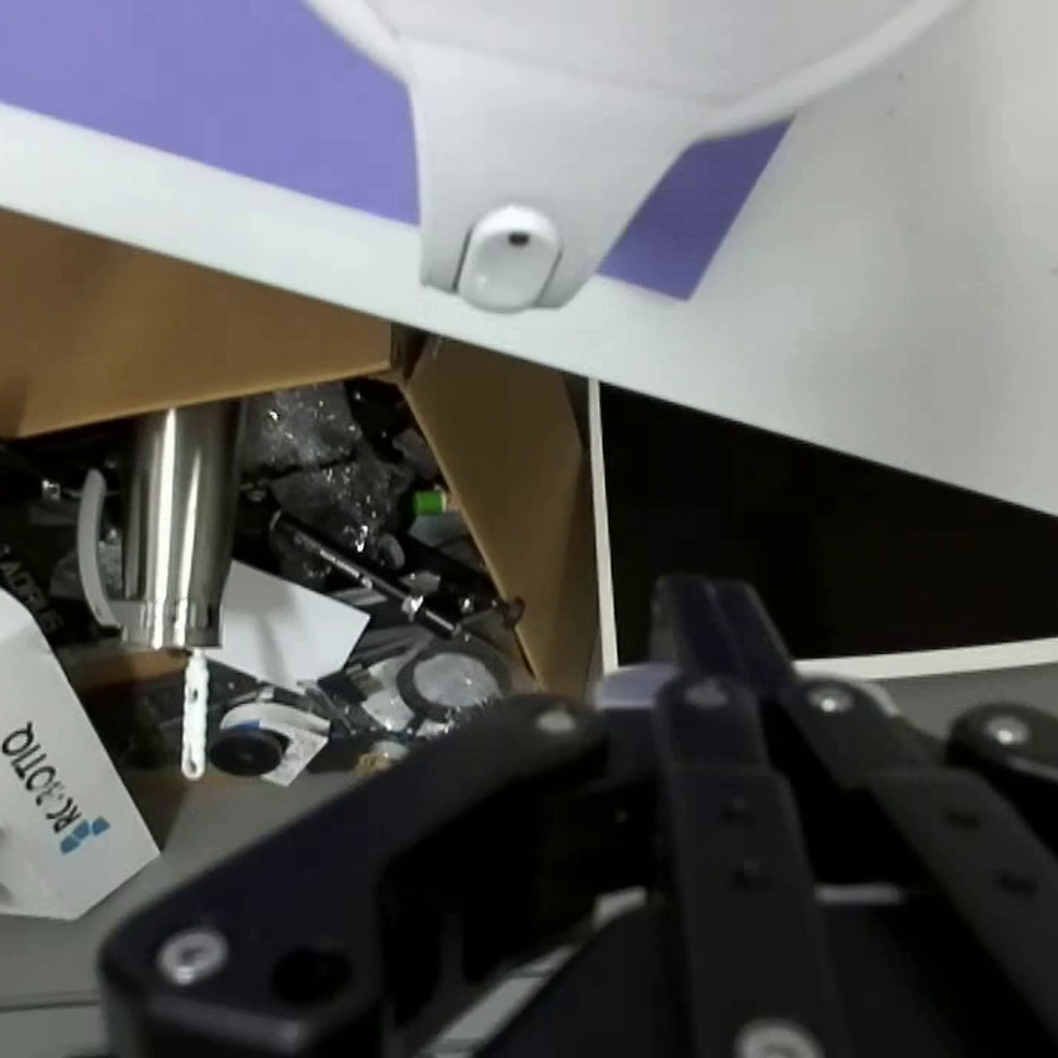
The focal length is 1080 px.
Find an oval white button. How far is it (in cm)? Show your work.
Pixel: (510, 266)
Edges: (467, 247), (555, 271)
Apparent size = sqrt((555 - 467)^2 + (271 - 247)^2) = 91 px
True size ≈ 1.8 cm
Distance = focal length * true size / apparent size = 1080 * 1.8 / 91 = 21.4 cm
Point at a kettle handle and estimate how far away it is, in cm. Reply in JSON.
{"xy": [545, 162], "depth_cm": 17.8}
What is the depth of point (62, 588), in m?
1.022
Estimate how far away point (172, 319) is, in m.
0.822
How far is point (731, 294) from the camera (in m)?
0.411
